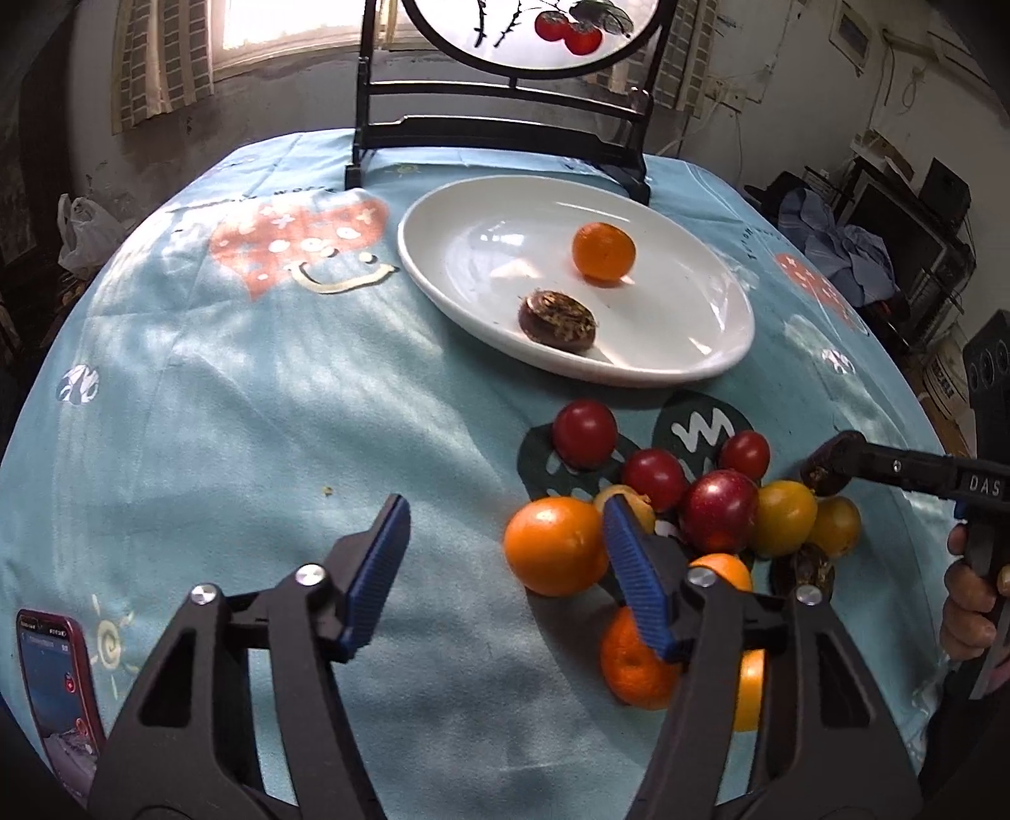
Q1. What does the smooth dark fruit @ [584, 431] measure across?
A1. 3.0 cm

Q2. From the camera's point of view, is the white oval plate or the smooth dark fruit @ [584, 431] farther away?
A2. the white oval plate

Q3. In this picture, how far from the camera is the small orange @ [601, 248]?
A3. 24.4 cm

